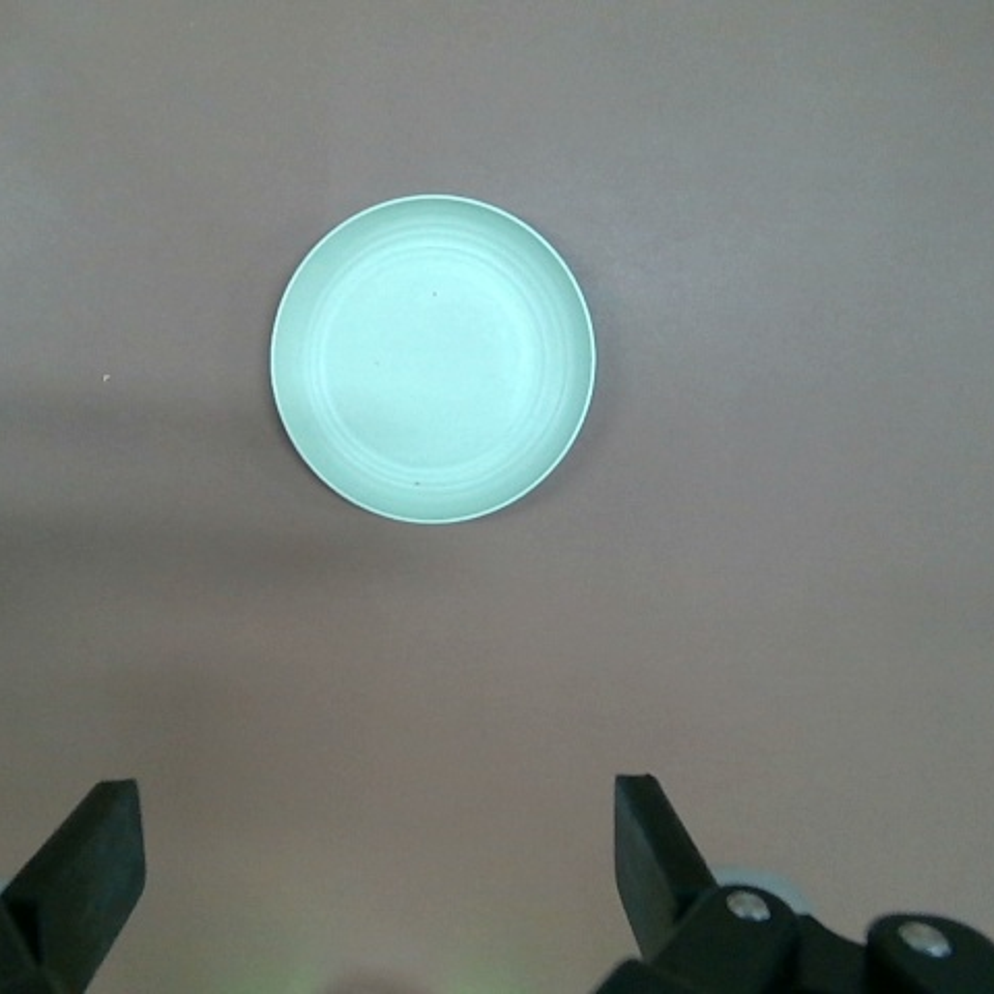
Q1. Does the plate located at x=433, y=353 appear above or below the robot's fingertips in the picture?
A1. Above

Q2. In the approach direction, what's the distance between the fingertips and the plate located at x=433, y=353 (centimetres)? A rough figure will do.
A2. 43 cm

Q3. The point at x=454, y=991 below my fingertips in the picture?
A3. Yes

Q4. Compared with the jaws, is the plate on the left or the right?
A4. Right

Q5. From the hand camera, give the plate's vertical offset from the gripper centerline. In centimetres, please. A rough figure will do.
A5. Up: 12 cm

